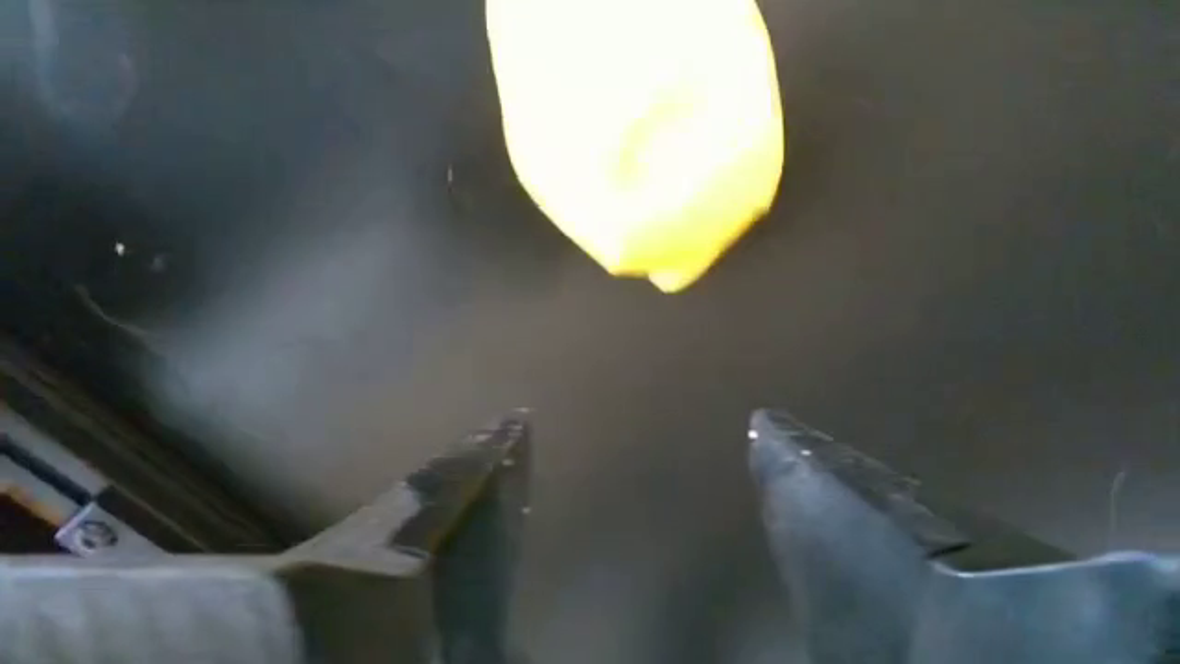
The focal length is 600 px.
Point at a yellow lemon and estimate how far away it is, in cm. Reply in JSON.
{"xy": [637, 130], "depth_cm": 9.2}
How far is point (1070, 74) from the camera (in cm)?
13.3
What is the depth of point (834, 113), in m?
0.134
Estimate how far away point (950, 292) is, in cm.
15.4
